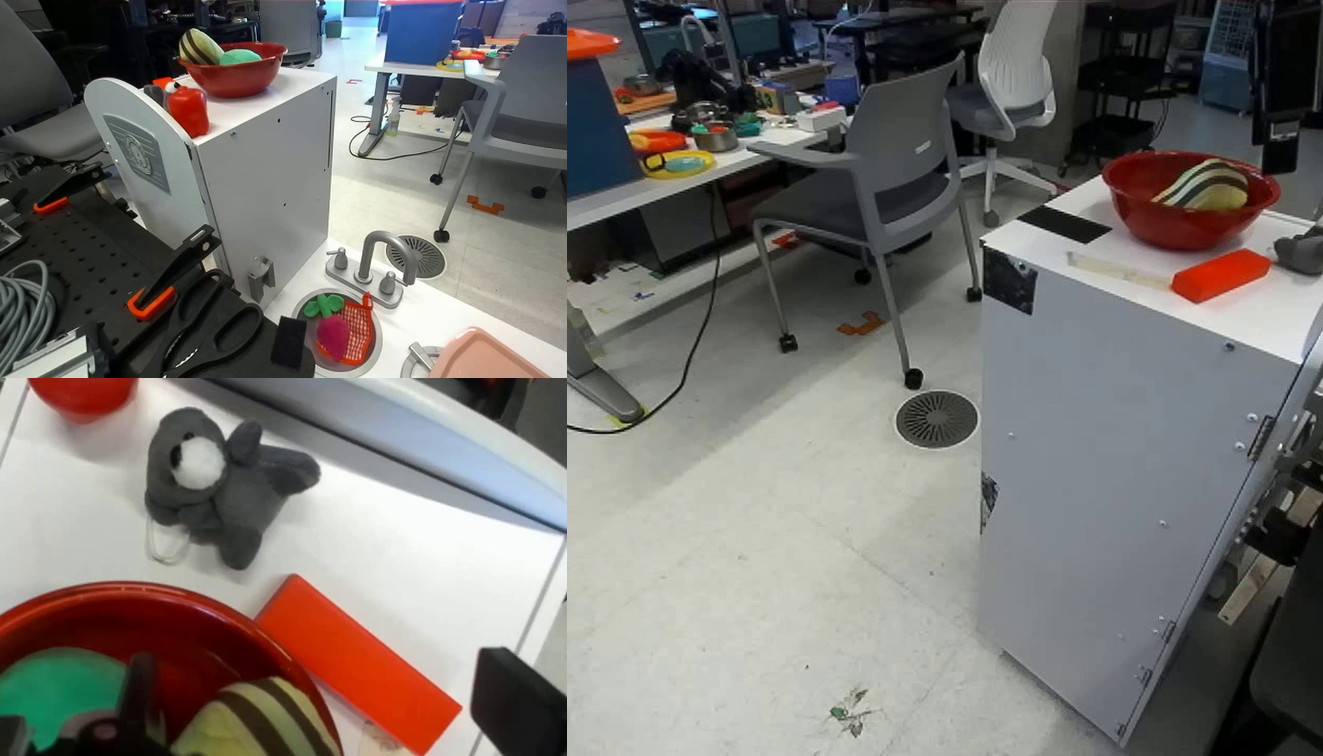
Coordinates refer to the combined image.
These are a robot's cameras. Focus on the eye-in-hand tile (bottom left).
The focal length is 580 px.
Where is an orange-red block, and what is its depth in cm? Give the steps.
Location: (361, 667)
Endpoints: (271, 597), (442, 735)
Apparent span = sqrt((442 - 271)**2 + (735 - 597)**2) = 220 px
Physical span ~ 9.4 cm
Depth = focal length * physical span / apparent span = 580 * 9.4 / 220 = 24.8 cm
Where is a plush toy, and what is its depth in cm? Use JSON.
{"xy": [254, 495], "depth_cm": 22.1}
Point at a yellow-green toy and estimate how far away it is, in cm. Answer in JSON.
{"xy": [263, 738], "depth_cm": 17.8}
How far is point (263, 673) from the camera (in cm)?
21.6
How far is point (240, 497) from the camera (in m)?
0.22
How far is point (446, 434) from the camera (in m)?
0.21
